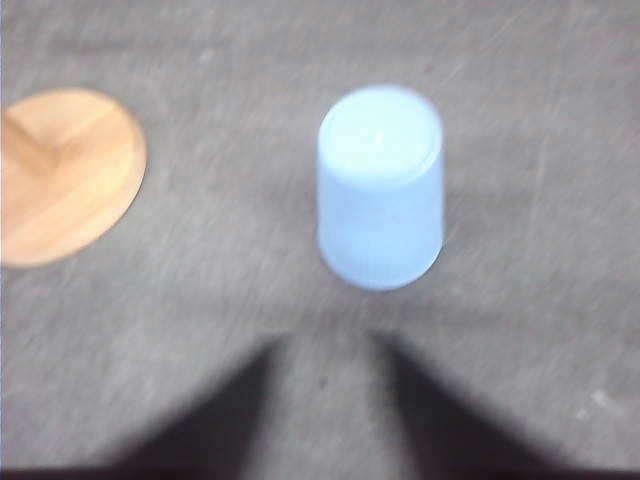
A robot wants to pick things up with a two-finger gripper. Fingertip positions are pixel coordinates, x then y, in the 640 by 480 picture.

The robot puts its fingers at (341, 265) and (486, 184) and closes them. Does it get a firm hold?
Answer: No

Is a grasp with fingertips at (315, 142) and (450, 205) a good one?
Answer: Yes

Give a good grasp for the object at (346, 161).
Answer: [[301, 183], [457, 184]]

